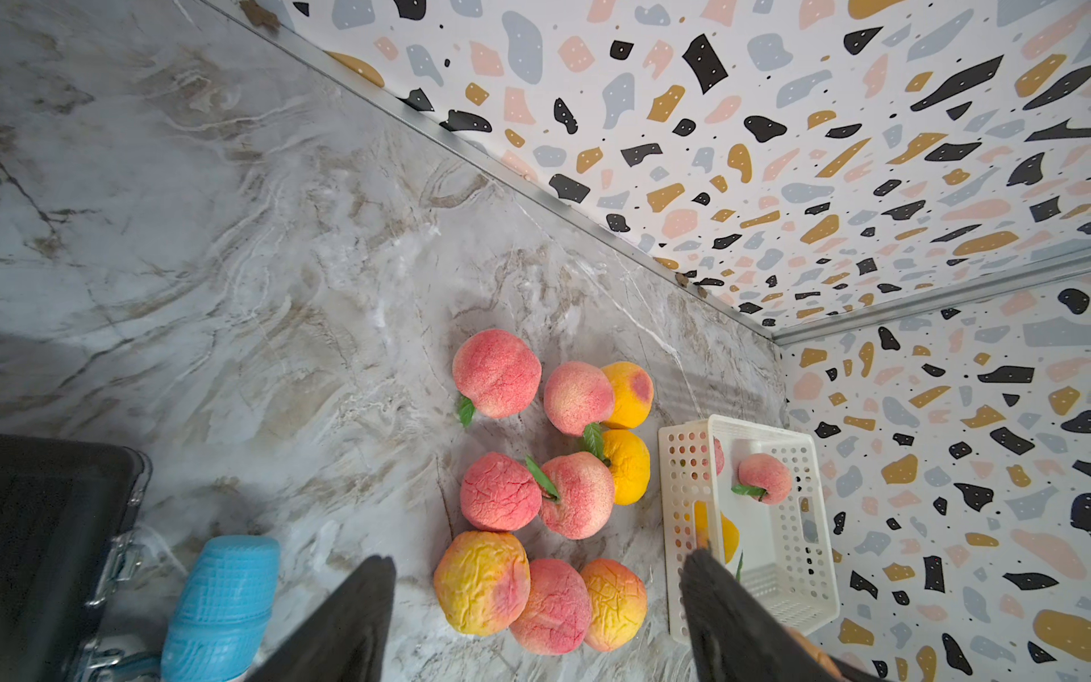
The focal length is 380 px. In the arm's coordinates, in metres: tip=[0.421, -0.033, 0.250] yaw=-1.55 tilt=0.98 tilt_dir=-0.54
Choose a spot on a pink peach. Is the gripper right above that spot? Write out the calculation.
Pink peach: at (577, 387)
Going straight down, the gripper lands at: (333, 518)
Offset right in the image ~ 0.183 m
Offset up in the image ~ 0.102 m
Image right, in the arm's axes = (cos(yaw), sin(yaw)) = (cos(-1.55), sin(-1.55)) = (0.021, -1.000)
Image up, in the arm's axes = (-sin(yaw), cos(yaw)) = (1.000, 0.021)
Move = offset right * image right + offset up * image up = 0.183 * (0.021, -1.000) + 0.102 * (1.000, 0.021) = (0.106, -0.181) m
Target = tip + move = (0.421, -0.033) + (0.106, -0.181) = (0.527, -0.214) m
Length of the move = sqrt(0.106**2 + (-0.181)**2) = 0.210 m
Lined up (within 0.02 m)? 0.210 >= 0.02, so no
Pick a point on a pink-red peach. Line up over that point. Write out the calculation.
Pink-red peach: at (498, 367)
Going straight down, the gripper lands at: (333, 518)
Offset right in the image ~ 0.094 m
Offset up in the image ~ 0.104 m
Image right, in the arm's axes = (cos(yaw), sin(yaw)) = (cos(-1.55), sin(-1.55)) = (0.021, -1.000)
Image up, in the arm's axes = (-sin(yaw), cos(yaw)) = (1.000, 0.021)
Move = offset right * image right + offset up * image up = 0.094 * (0.021, -1.000) + 0.104 * (1.000, 0.021) = (0.106, -0.092) m
Target = tip + move = (0.421, -0.033) + (0.106, -0.092) = (0.527, -0.125) m
Length of the move = sqrt(0.106**2 + (-0.092)**2) = 0.140 m
Lined up to begin with (within 0.02 m)? 0.140 >= 0.02, so no
